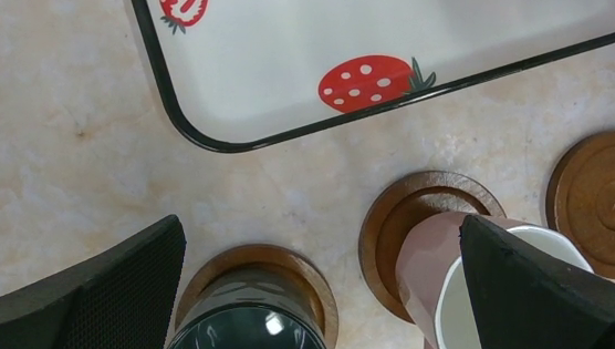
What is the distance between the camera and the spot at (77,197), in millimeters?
322 mm
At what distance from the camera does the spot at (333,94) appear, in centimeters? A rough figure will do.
33 cm
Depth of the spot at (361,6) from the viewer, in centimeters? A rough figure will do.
33 cm
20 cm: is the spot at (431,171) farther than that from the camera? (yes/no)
yes
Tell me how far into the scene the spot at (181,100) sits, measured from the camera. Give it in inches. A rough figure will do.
13 in
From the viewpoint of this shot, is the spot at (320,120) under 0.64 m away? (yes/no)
yes
